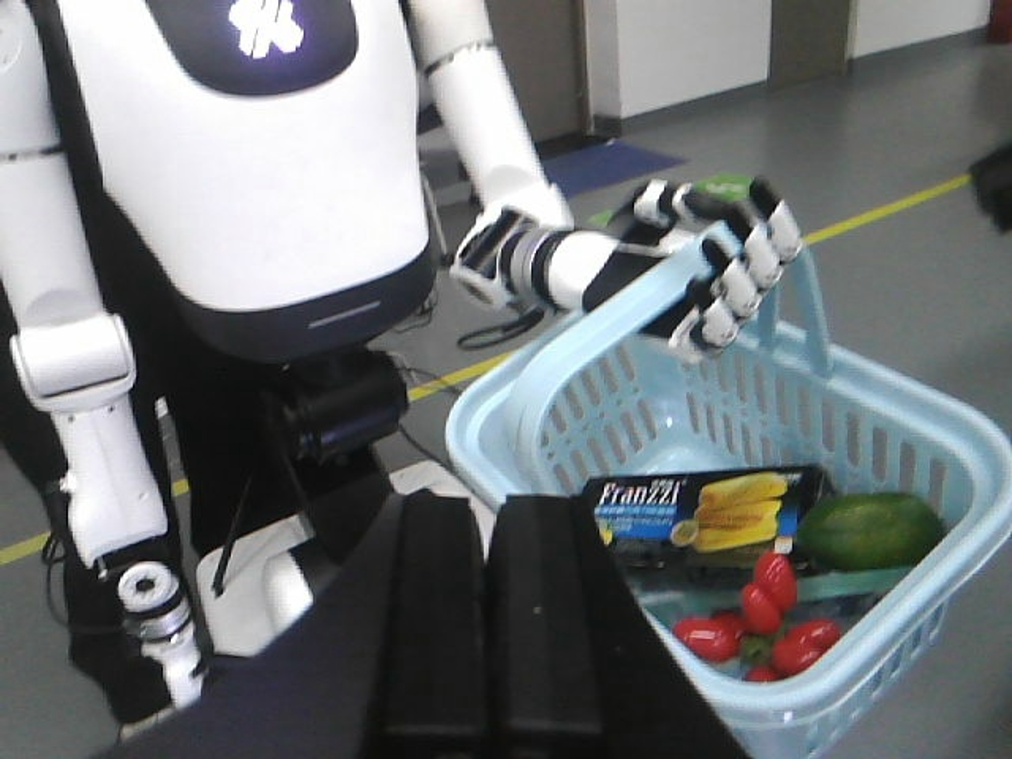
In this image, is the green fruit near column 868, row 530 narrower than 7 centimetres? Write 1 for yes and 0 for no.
1
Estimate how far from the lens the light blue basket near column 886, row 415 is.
46.6 centimetres
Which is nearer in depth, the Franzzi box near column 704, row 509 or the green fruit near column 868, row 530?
The green fruit
